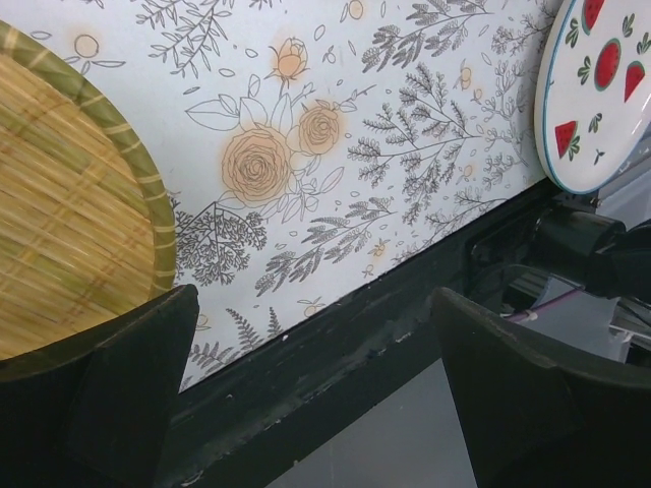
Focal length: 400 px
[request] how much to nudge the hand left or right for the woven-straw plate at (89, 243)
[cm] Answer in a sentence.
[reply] The side-to-side move that centers the gripper on the woven-straw plate at (89, 243) is 9.4 cm to the left.
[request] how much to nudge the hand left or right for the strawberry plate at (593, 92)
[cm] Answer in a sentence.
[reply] The side-to-side move that centers the gripper on the strawberry plate at (593, 92) is 23.9 cm to the right.
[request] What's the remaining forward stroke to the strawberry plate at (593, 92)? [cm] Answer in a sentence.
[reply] Along where the gripper points, the separation between its tips and the strawberry plate at (593, 92) is 24.3 cm.
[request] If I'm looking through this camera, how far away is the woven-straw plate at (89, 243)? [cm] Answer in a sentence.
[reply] Seen from the camera, the woven-straw plate at (89, 243) lies at a depth of 16.6 cm.
